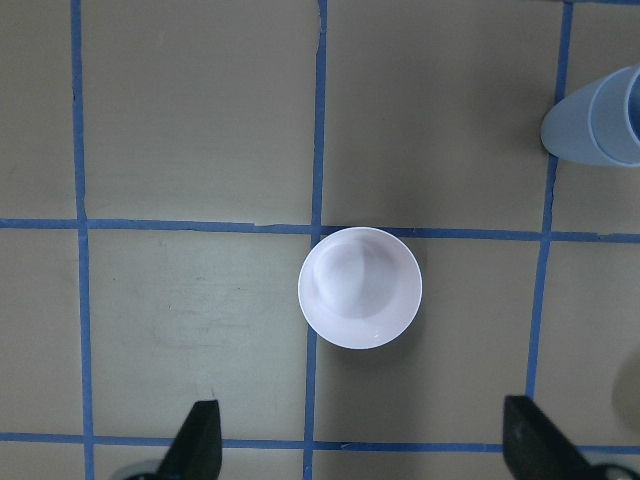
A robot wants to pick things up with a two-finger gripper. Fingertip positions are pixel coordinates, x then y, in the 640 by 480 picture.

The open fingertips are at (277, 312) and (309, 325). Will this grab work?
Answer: No

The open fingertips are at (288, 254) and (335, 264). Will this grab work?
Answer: Yes

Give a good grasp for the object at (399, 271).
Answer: [[354, 311], [358, 352]]

